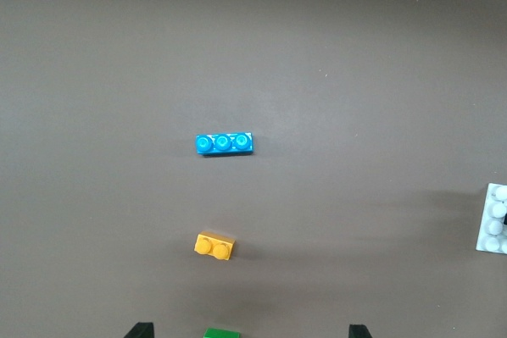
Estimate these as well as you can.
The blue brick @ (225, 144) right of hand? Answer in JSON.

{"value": false}

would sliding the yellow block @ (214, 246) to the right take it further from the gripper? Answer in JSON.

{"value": false}

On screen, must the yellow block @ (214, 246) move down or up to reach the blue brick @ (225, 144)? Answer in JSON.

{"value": "up"}

